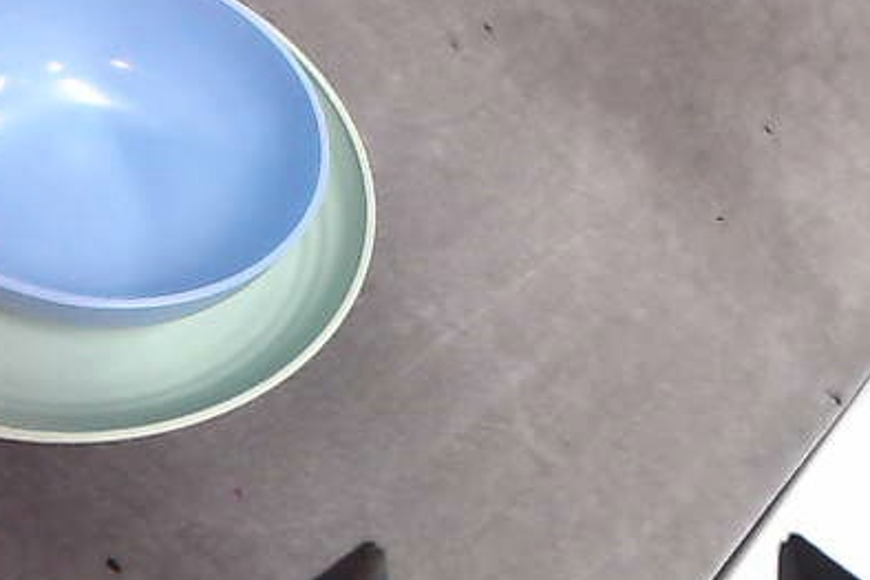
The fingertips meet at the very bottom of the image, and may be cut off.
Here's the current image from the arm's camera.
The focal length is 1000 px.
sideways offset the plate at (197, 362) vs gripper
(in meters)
0.132m to the left

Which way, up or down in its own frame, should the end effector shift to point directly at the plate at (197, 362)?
Down

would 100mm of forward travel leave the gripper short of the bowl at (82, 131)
Yes

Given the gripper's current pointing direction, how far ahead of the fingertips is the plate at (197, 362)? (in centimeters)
Approx. 20.7cm

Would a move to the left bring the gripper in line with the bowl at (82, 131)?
Yes

